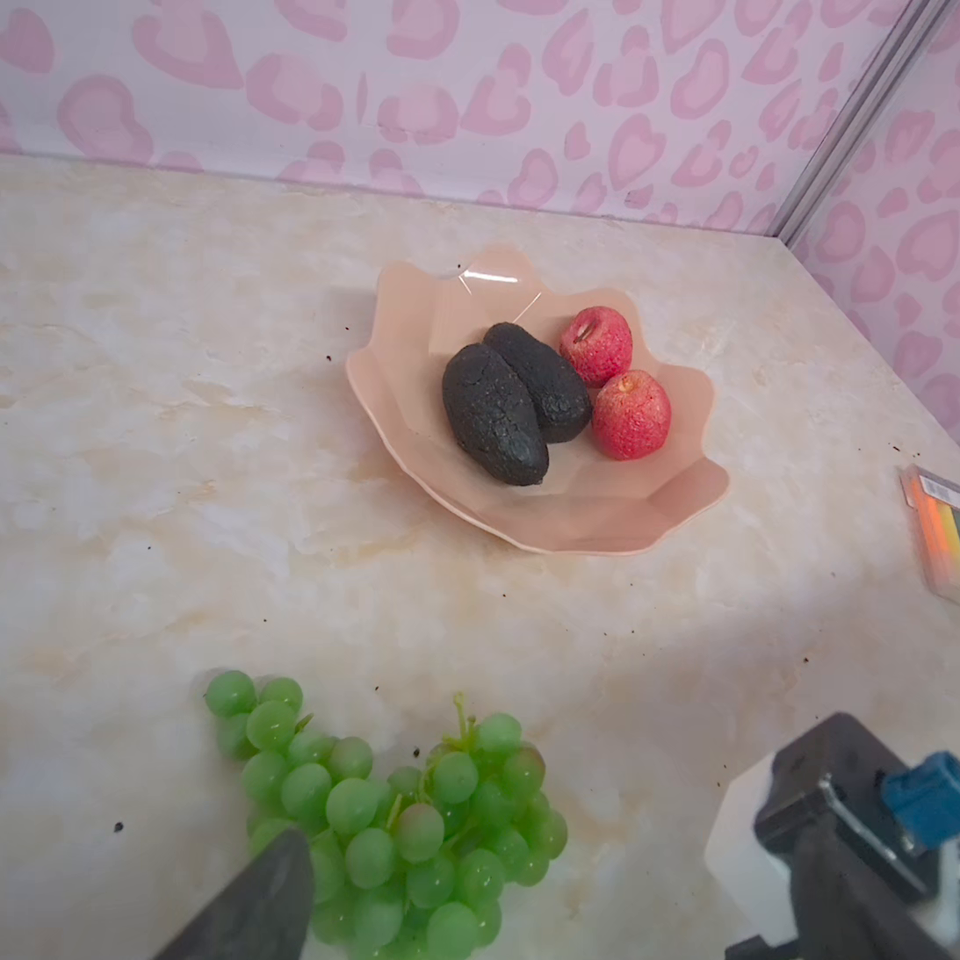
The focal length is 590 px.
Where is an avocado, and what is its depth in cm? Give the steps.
Position in the image: (560, 397)
Edge pixels: (508, 322), (578, 433)
Size in pixels = √((578 − 508)² + (433 − 322)²) = 131 px
Actual size ≈ 8.6 cm
Depth = focal length × actual size ÷ size in pixels = 590 × 8.6 ÷ 131 = 38.7 cm
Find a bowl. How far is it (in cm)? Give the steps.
Position in the image: (601, 507)
Edge pixels: (371, 338), (728, 484)
Size in pixels = √((728 − 371)² + (484 − 338)²) = 386 px
Actual size ≈ 23.8 cm
Depth = focal length × actual size ÷ size in pixels = 590 × 23.8 ÷ 386 = 36.4 cm
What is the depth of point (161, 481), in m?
0.32
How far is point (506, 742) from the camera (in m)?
0.26
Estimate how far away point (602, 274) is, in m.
0.60
